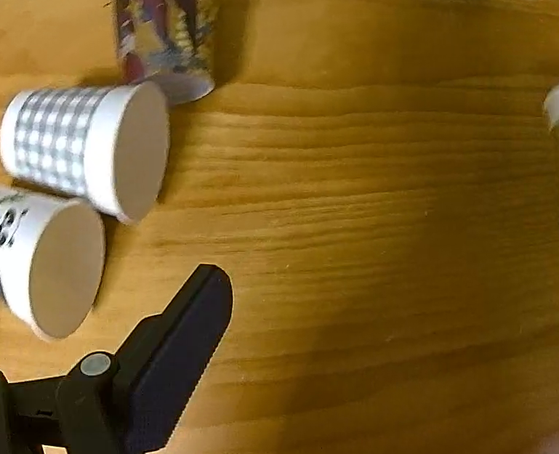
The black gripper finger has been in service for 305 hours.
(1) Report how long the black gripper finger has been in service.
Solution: The black gripper finger has been in service for 305 hours.
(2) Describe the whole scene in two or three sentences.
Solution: Three patterned cups are grouped at the upper left of a wood-grain surface, and the two white ones lie on their sides. A black gripper finger reaches in from the lower left. Most of the surface is bare, apart from a small piece of something white at the right edge.
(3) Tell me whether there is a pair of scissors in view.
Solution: No, there is no pair of scissors in view.
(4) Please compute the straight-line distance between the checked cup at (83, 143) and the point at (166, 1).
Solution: roughly 87 mm
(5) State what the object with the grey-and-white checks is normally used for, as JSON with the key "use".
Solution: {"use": "holding drinks"}
